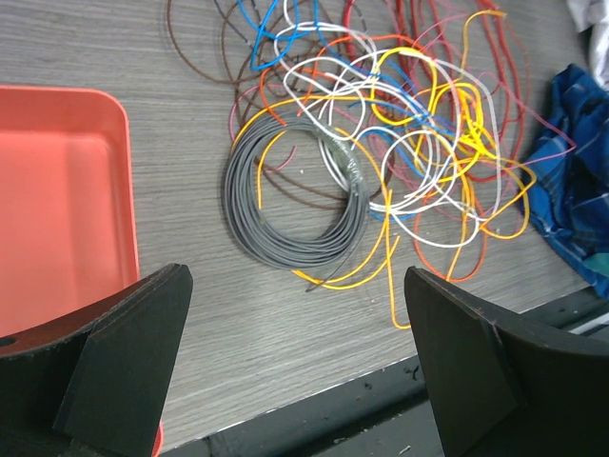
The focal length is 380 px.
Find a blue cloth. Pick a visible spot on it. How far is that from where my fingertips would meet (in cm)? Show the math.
Where the fingertips would meet: pixel (297, 276), depth ≈ 14.9 cm
Blue cloth: pixel (580, 190), depth ≈ 45.3 cm
Ahead = object depth − fingertip depth = 45.3 − 14.9 = 30.4 cm
Right of the fingertips ≈ 34.1 cm
Down from the fingertips ≈ -6.7 cm
Straight-line distance = √(ahead² + right² + down²) = √(30.4² + 34.1² + (-6.7)²) = 46.2 cm
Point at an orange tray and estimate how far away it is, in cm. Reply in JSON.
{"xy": [57, 190], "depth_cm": 21.5}
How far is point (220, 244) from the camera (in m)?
0.260
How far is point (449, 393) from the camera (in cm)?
10.6
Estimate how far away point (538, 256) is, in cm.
44.8
